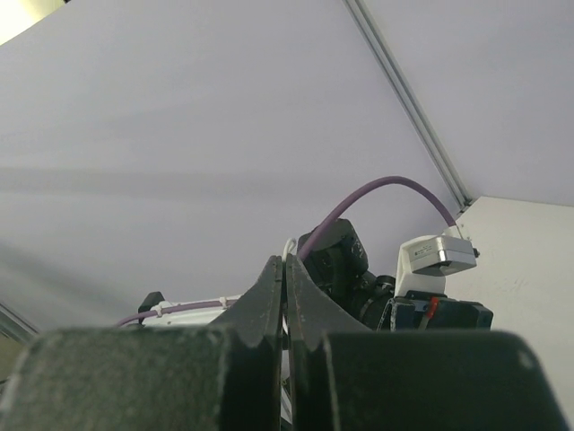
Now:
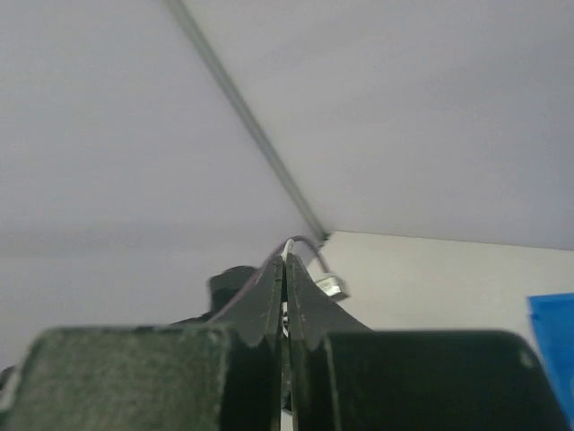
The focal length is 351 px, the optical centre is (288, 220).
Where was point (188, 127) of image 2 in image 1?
[323, 76]
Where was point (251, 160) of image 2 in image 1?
[388, 112]
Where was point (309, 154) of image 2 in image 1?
[458, 104]
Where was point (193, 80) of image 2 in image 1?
[331, 24]
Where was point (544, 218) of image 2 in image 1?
out of view
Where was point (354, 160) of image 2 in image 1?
[519, 108]
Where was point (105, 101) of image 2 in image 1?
[245, 52]
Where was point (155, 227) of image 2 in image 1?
[285, 179]
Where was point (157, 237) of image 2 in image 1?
[287, 189]
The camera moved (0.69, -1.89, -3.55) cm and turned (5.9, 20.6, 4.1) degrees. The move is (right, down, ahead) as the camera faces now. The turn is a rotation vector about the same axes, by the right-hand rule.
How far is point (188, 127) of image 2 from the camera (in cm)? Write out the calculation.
In image 1: (323, 76)
Lens distortion: small
Corrected for the turn = (323, 76) rotated by (-5.9, -20.6, -4.1) degrees = (186, 115)
Parallax in y = 115 − 127 = -12 px
Pixels from centre = 115 − 220 = -105 px
Depth = (focal length × move down − pixels from centre × move ahead) ÷ parallax = (351 × (-1.89) − (-105) × (-3.55)) ÷ (-12) = (-663.39 − 372.75) ÷ (-12) = -1036.14 ÷ (-12) = 86.3 cm
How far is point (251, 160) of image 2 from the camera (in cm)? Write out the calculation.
In image 1: (388, 112)
Lens distortion: small
Corrected for the turn = (388, 112) rotated by (-5.9, -20.6, -4.1) degrees = (252, 151)
Parallax in y = 151 − 160 = -9 px, too small to triangulate
Estimated depth ≈ 99.8 cm
